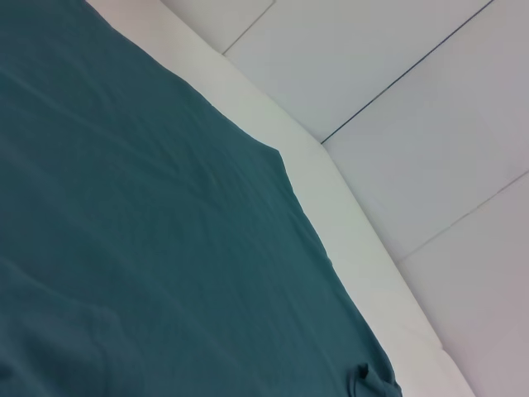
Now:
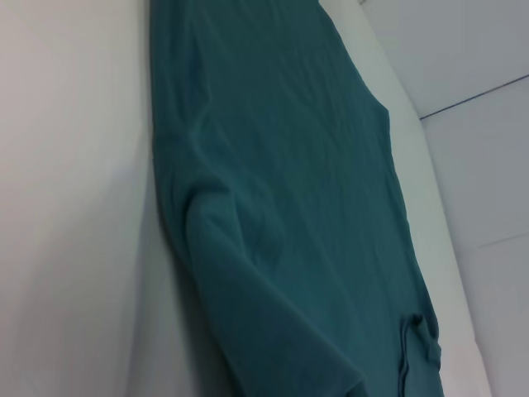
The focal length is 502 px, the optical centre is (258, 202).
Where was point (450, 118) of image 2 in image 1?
[348, 133]
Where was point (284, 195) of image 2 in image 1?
[147, 304]
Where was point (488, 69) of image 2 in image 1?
[366, 78]
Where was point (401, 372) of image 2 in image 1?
out of view
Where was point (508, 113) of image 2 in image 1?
[399, 113]
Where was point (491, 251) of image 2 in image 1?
[428, 251]
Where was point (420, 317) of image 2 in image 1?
[365, 366]
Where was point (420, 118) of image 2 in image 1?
[321, 142]
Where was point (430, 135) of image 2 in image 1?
[335, 155]
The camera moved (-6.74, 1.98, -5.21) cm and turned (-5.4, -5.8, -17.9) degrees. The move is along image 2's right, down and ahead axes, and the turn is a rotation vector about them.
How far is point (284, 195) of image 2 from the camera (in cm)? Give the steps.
In image 1: (147, 304)
Lens distortion: small
Without the rotation = (147, 304) rotated by (5.4, 5.8, 17.9) degrees = (182, 225)
Shift in x = 182 - 284 = -102 px
Pixels from centre = 182 - 258 = -76 px
Depth = (focal length * move right - pixels from centre * move ahead) / shift = (502 * (-6.74) - (-76) * (-5.21)) / (-102) = (-3383.48 - 395.96) / (-102) = -3779.44 / (-102) = 37.1 cm
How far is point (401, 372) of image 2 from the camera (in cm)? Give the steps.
In image 1: out of view, so can't triangulate
Estimated depth ≈ 47.6 cm
